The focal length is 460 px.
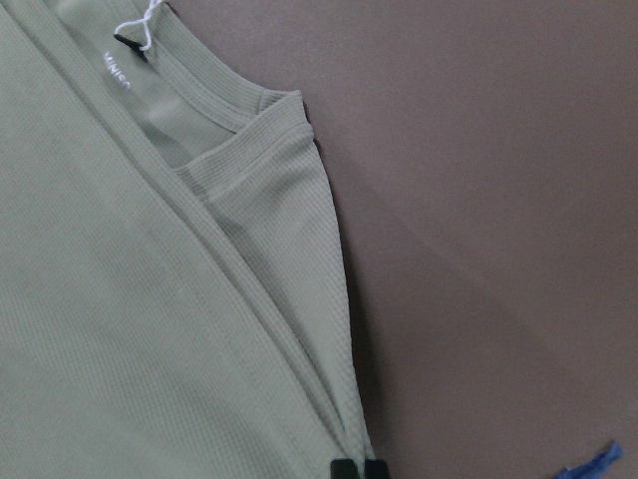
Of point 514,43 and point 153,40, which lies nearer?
point 514,43

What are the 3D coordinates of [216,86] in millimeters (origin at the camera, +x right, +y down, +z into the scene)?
(-52, -76, 230)

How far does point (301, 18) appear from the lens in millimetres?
227

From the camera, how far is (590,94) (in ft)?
0.656

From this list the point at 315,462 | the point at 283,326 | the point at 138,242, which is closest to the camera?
the point at 315,462

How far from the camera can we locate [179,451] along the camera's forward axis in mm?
199

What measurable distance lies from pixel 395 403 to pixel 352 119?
12.9 cm

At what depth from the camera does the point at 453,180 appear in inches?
8.05

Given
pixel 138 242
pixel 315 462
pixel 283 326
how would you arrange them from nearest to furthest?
pixel 315 462
pixel 283 326
pixel 138 242

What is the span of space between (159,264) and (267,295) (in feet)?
0.180

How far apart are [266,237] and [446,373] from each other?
10.1cm

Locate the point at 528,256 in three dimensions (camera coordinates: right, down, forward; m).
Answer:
(0.089, 0.008, 0.196)

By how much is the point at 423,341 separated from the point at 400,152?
8.5 centimetres

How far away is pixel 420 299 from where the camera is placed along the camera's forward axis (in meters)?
0.201

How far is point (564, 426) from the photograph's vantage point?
0.186 metres

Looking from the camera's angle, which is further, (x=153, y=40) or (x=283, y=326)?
(x=153, y=40)

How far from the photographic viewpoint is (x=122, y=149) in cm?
23.3

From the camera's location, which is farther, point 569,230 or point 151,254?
point 151,254

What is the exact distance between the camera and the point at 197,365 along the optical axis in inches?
8.18

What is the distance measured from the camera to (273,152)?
21.9 centimetres

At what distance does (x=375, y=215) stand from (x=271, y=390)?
0.088m

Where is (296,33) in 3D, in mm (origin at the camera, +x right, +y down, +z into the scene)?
(-12, -101, 227)
